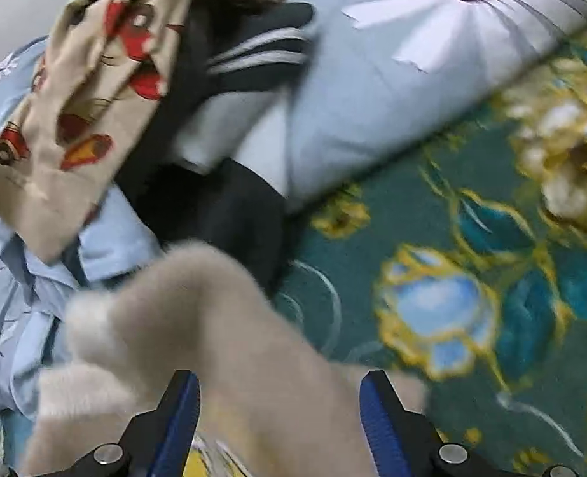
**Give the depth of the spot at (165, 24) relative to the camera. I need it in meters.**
Depth: 0.216 meters.

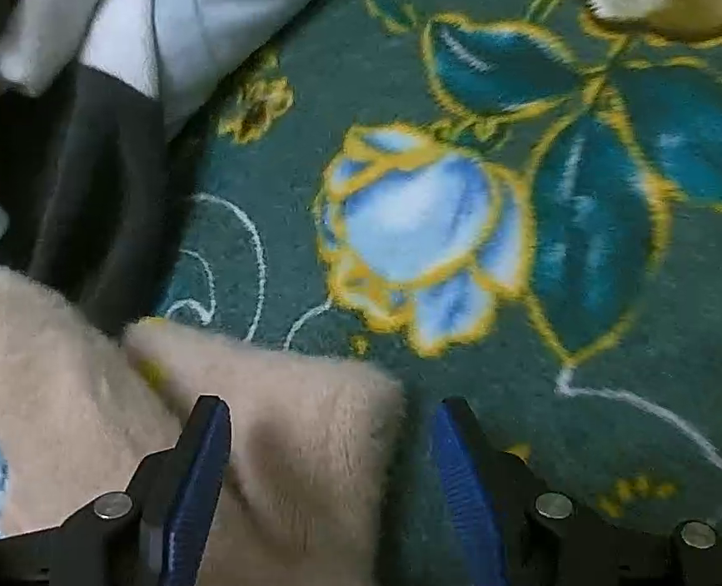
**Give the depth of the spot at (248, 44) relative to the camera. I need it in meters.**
Depth: 0.197 meters.

